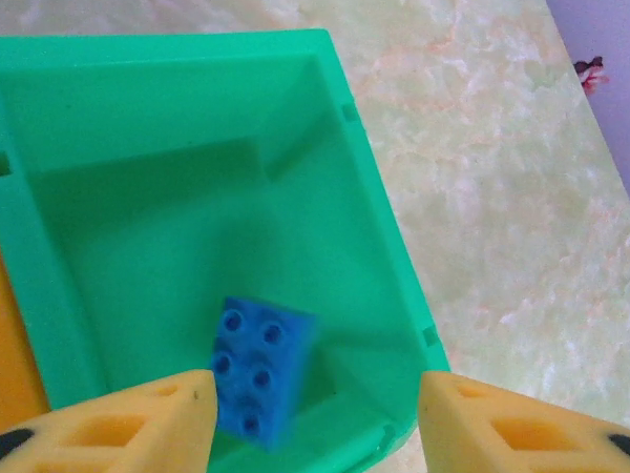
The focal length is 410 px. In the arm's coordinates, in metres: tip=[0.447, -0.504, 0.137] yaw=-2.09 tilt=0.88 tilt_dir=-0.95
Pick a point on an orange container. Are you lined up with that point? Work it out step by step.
Orange container: pixel (9, 389)
Where the gripper would land if lowered straight down: (226, 356)
Offset right in the image ≈ -0.063 m
Offset up in the image ≈ -0.006 m
Image right, in the arm's axes = (cos(yaw), sin(yaw)) = (cos(-2.09), sin(-2.09)) = (-0.496, -0.868)
Image up, in the arm's axes = (-sin(yaw), cos(yaw)) = (0.868, -0.496)
Move = offset right · image right + offset up · image up = -0.063 · (-0.496, -0.868) + (-0.006) · (0.868, -0.496) = (0.026, 0.058) m
Target = tip + move = (0.447, -0.504) + (0.026, 0.058) = (0.473, -0.446) m
Distance to move = √(0.026² + 0.058²) = 0.064 m
Lined up (within 0.02 m)? 0.064 ≥ 0.02, so no
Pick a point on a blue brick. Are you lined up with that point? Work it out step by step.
Blue brick: pixel (261, 344)
Where the gripper would land if lowered straight down: (226, 356)
Offset right in the image ≈ 0.013 m
Offset up in the image ≈ 0.005 m
Image right, in the arm's axes = (cos(yaw), sin(yaw)) = (cos(-2.09), sin(-2.09)) = (-0.496, -0.868)
Image up, in the arm's axes = (-sin(yaw), cos(yaw)) = (0.868, -0.496)
Move = offset right · image right + offset up · image up = 0.013 · (-0.496, -0.868) + 0.005 · (0.868, -0.496) = (-0.002, -0.014) m
Target = tip + move = (0.447, -0.504) + (-0.002, -0.014) = (0.445, -0.518) m
Distance to move = √((-0.002)² + (-0.014)²) = 0.014 m
Lined up (within 0.02 m)? 0.014 < 0.02, so yes
